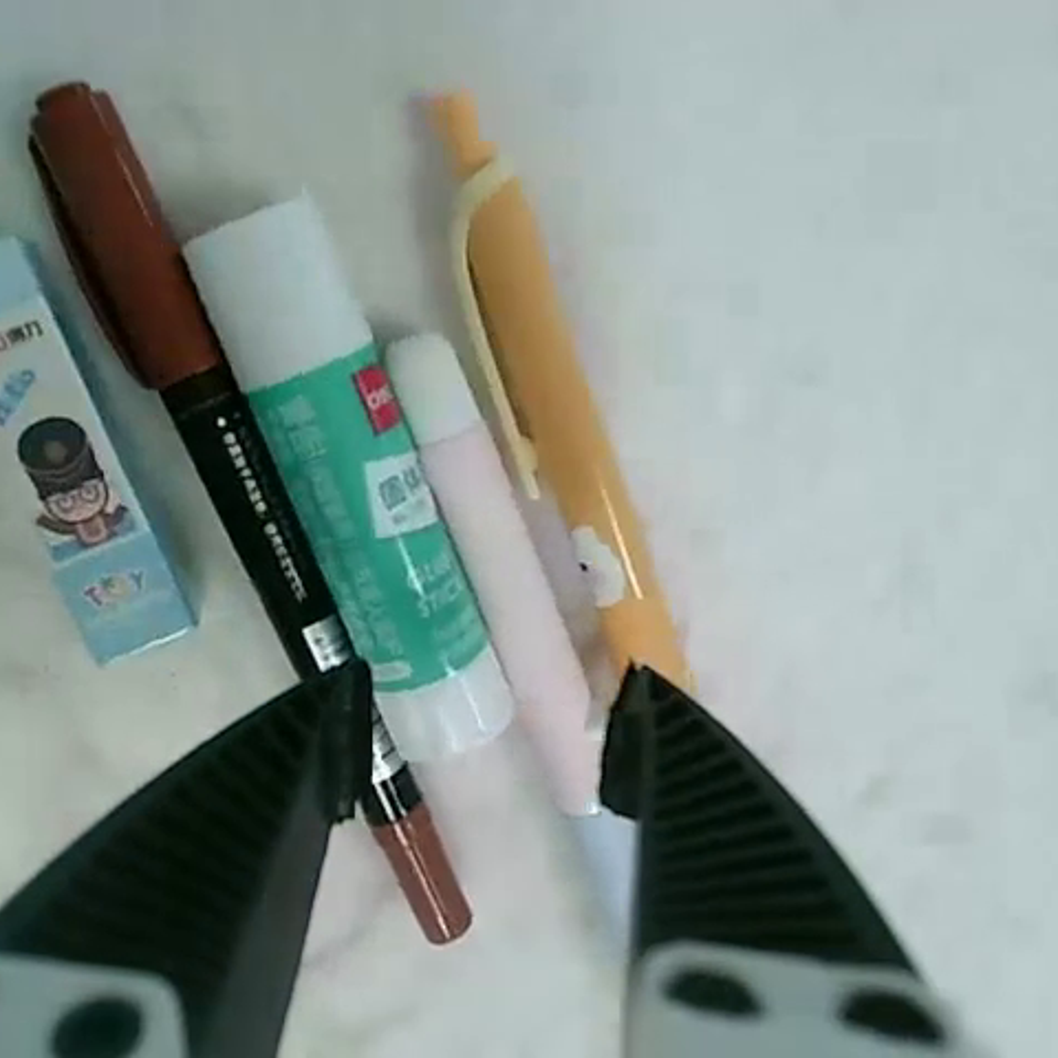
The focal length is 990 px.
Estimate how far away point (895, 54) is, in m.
0.150
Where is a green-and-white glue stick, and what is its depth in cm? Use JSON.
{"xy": [342, 474], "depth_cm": 14.4}
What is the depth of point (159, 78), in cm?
14.3
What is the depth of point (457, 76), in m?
0.146
